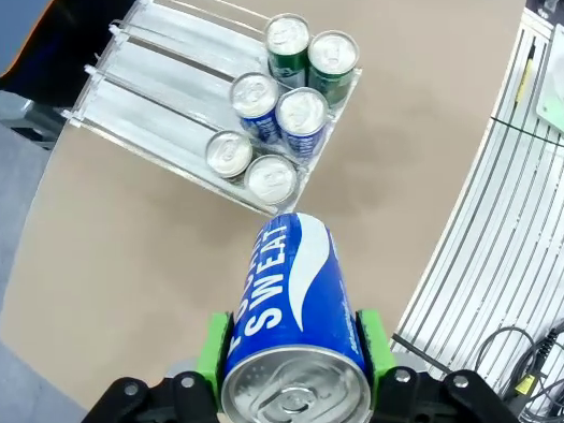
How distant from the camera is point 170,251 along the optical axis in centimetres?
53.2

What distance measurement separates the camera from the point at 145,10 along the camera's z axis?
0.542m

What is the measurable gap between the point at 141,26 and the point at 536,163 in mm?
749

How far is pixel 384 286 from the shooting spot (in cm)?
51.0

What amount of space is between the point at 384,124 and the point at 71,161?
1.570 ft

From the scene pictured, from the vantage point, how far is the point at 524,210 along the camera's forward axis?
62.6 cm

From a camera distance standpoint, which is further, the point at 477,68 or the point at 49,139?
the point at 49,139

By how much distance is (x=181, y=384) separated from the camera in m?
0.101

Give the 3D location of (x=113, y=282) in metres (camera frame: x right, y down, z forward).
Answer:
(-0.254, 0.107, 0.537)

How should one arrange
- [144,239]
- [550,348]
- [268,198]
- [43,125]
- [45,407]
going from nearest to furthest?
[268,198]
[144,239]
[550,348]
[43,125]
[45,407]

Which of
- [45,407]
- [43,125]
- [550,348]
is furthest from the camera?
[45,407]

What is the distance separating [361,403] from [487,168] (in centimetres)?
64.3

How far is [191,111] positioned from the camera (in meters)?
0.531

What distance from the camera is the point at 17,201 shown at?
149.6 centimetres

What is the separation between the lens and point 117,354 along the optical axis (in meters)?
0.535

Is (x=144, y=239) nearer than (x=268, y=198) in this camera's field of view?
No

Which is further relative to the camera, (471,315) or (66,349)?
(471,315)

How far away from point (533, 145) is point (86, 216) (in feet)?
2.632

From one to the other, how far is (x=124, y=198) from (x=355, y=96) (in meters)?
0.365

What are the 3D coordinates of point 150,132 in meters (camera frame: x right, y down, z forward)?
(-0.192, -0.115, 0.534)

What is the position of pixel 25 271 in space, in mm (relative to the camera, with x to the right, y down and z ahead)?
(-436, 101, 549)

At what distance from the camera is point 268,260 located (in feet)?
0.545
